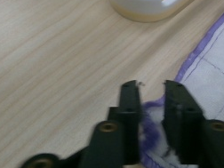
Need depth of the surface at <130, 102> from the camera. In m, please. 0.083 m
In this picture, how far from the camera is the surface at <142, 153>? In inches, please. 3.9 in
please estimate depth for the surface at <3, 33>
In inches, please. 6.7 in
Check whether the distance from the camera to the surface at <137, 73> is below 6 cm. No
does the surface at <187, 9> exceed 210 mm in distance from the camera No
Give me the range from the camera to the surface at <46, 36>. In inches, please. 6.5 in
